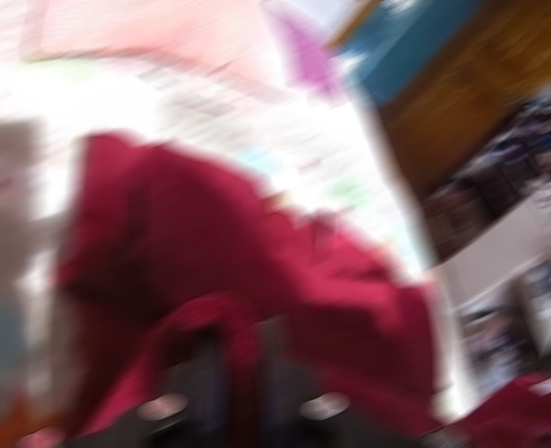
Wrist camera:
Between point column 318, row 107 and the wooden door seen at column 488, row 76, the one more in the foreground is point column 318, row 107.
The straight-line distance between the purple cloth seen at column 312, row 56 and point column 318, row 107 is seventeen centimetres.
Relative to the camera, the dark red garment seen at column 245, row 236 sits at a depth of thirty-five centimetres.
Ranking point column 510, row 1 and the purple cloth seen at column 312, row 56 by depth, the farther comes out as point column 510, row 1.
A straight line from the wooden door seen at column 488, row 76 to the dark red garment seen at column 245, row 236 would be two hundred eighty-five centimetres long.
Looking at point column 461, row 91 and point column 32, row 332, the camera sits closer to point column 32, row 332.
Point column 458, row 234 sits two hundred eighteen centimetres from the camera.
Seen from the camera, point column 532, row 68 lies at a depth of two hundred twelve centimetres.
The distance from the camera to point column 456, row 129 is two hundred sixty centimetres.
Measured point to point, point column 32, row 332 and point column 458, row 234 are two hundred thirty-four centimetres apart.
